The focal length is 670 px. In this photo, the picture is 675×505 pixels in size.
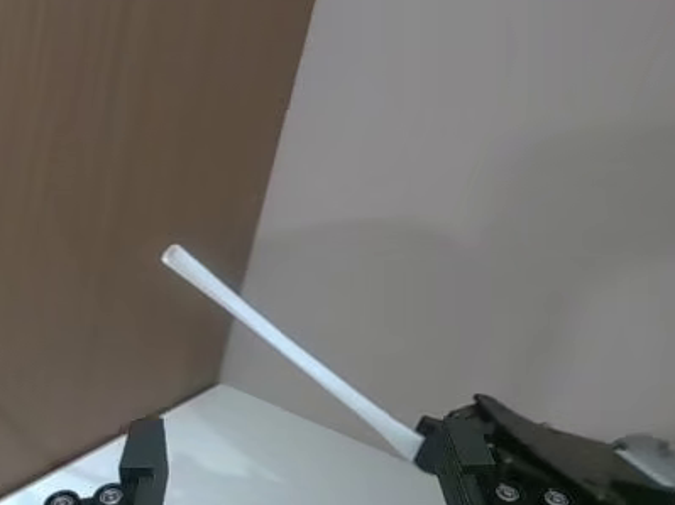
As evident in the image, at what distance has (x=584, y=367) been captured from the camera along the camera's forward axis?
2.369 ft

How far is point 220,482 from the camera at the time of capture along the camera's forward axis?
61.7cm

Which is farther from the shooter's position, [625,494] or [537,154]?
[537,154]

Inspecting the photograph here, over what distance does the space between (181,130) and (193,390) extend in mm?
343

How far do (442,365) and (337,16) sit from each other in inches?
16.08

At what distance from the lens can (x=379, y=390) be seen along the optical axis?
2.600 ft

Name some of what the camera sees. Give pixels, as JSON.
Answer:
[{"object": "straw", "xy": [290, 347]}]

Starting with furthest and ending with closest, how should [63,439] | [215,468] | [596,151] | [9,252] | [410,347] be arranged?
[410,347] → [596,151] → [215,468] → [63,439] → [9,252]

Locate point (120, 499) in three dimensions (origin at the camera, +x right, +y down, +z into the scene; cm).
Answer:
(-4.6, 5.3, 13.5)

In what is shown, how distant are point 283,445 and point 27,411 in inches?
12.48

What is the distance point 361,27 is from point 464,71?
0.124 meters

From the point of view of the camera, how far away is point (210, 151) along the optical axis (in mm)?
642

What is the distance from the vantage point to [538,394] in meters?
0.739

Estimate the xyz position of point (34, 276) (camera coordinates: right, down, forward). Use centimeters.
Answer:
(-21.3, 1.6, 45.3)

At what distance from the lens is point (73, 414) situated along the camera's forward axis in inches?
21.68

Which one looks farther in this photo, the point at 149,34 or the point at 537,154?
the point at 537,154

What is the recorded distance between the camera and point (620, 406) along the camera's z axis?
716 mm

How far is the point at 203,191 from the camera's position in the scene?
65.4cm
